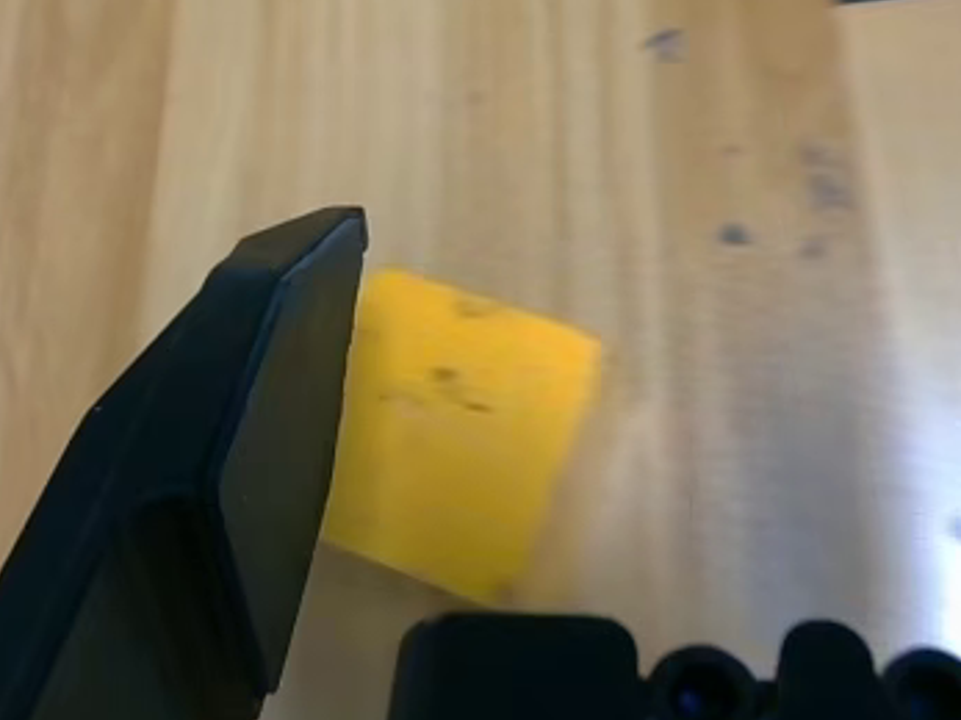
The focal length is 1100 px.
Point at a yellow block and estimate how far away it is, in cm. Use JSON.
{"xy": [469, 389], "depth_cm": 15.4}
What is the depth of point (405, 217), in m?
0.21
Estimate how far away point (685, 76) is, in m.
0.21
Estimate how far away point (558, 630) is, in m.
0.06
